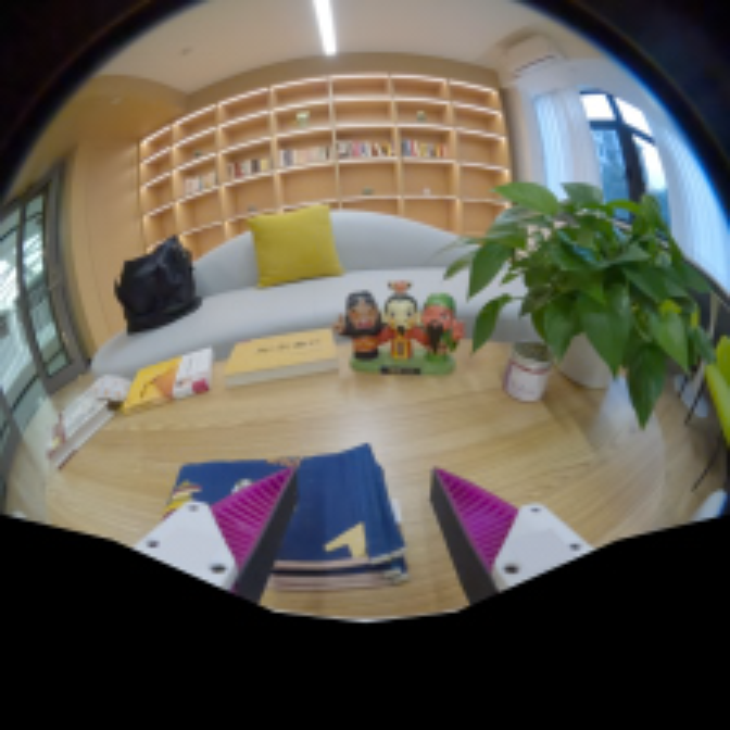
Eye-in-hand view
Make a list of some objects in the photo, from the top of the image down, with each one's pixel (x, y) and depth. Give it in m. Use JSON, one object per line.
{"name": "yellow pillow", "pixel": [291, 246], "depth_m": 1.209}
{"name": "light gray sofa", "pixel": [373, 252], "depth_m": 1.356}
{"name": "black bag", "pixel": [158, 288], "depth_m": 0.872}
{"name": "colorful figurine", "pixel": [363, 324], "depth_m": 0.449}
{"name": "colorful figurine", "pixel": [441, 324], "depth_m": 0.428}
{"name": "colorful figurine", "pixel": [402, 327], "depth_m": 0.443}
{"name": "yellow book", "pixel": [307, 350], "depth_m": 0.505}
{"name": "white jar", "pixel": [529, 366], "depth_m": 0.352}
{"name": "white book", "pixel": [193, 376], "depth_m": 0.461}
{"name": "yellow book", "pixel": [151, 386], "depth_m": 0.439}
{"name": "dark blue book", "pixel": [206, 483], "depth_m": 0.257}
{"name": "dark blue book", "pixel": [343, 516], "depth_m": 0.245}
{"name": "dark blue book", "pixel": [395, 571], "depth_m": 0.192}

